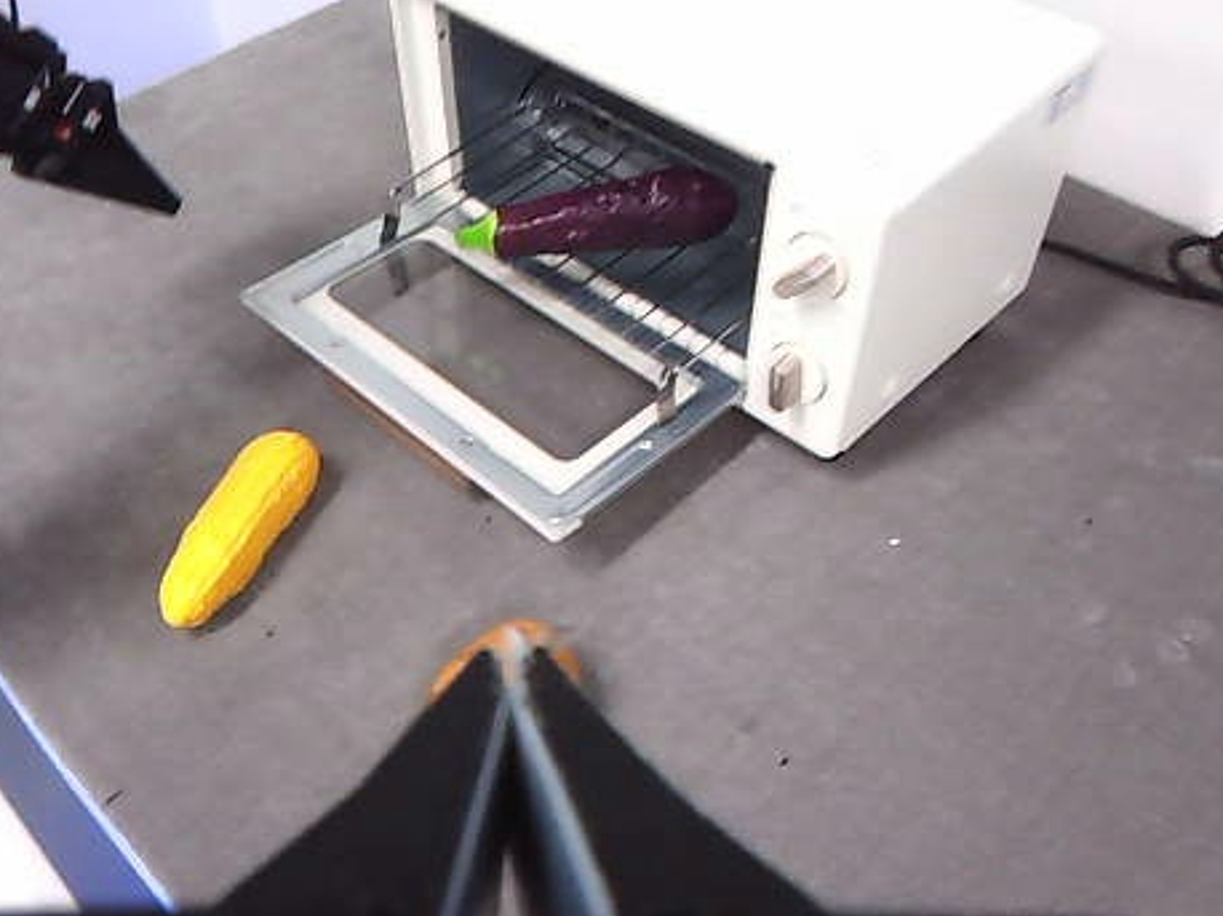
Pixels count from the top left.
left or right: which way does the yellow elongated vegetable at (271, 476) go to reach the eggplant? right
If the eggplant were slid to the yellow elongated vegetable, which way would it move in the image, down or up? down
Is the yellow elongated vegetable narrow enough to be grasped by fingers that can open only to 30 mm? No.
